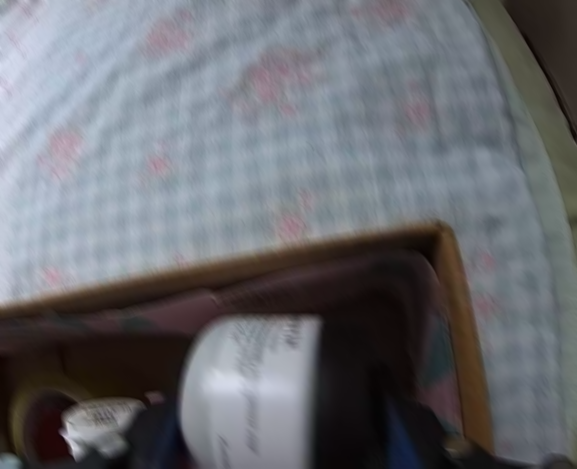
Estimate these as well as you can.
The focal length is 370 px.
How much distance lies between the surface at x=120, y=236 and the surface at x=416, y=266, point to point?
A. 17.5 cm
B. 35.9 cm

A

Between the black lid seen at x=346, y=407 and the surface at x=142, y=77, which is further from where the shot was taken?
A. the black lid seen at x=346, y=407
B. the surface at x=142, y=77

B

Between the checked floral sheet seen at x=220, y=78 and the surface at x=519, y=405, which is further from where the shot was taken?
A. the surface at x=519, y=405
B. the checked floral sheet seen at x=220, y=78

B

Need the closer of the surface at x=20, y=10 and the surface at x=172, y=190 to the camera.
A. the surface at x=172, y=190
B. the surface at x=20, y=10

A

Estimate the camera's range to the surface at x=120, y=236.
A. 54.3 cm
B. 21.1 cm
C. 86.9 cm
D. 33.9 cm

B

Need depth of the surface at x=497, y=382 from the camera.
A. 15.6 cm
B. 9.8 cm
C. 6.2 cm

A

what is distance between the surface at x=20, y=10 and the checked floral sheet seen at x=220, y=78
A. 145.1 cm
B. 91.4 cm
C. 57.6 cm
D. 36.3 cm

D

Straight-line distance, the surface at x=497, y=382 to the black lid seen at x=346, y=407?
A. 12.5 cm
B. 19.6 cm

A

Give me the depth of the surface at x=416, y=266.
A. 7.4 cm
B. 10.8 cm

B

